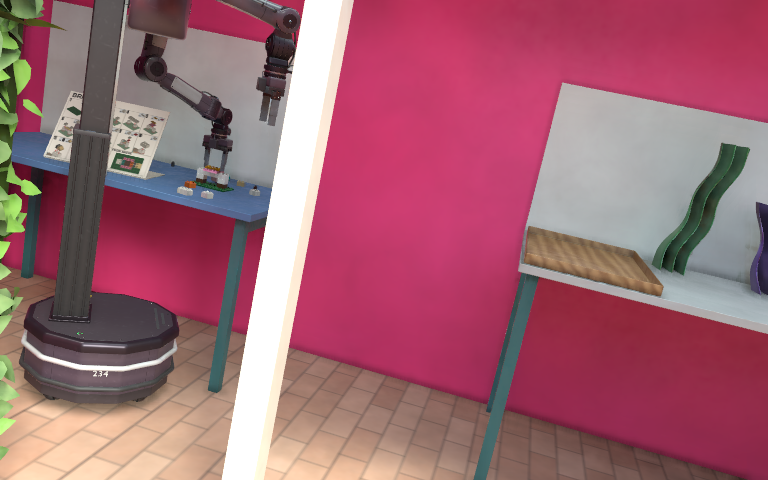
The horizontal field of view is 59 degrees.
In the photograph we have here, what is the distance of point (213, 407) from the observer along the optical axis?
248.4 centimetres

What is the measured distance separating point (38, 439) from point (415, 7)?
2107 millimetres

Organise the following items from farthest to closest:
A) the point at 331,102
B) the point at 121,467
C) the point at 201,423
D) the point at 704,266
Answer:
the point at 704,266 > the point at 201,423 > the point at 121,467 > the point at 331,102

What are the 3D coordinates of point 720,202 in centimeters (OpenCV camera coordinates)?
(132.3, -14.7, 266.2)

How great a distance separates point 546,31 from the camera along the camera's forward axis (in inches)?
106.85

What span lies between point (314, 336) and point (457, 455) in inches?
36.93

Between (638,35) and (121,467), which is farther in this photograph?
(638,35)

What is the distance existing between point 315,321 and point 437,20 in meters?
1.431

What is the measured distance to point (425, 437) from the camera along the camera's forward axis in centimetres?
259.5

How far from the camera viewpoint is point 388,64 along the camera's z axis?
287.3 centimetres

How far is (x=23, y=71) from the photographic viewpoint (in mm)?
1402

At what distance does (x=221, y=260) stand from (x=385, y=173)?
895 millimetres

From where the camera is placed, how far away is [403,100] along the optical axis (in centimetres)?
288.3

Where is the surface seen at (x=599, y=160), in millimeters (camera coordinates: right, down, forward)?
(871, -321, 2737)

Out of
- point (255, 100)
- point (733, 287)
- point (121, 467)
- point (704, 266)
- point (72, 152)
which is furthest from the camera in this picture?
point (255, 100)

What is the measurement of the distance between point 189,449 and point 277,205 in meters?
1.104

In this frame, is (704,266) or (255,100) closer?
(704,266)

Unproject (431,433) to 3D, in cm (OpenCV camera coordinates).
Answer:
(18.5, 75.3, 263.7)

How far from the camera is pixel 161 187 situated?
8.419ft

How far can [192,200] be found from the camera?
2459 millimetres

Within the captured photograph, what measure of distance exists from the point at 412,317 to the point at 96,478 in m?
1.480

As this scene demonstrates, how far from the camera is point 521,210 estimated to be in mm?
2846
